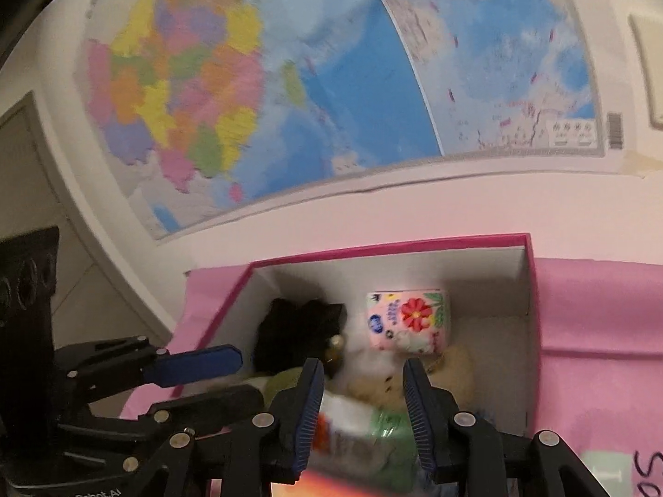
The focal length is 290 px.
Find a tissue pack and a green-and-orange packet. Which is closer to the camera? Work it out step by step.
Tissue pack: pixel (407, 321), depth ≈ 23.7 cm
Green-and-orange packet: pixel (362, 435), depth ≈ 17.7 cm
Comparison: 17.7 < 23.7
Closer to the camera: green-and-orange packet
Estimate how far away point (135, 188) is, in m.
0.47
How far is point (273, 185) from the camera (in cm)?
30.3
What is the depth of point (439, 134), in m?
0.19
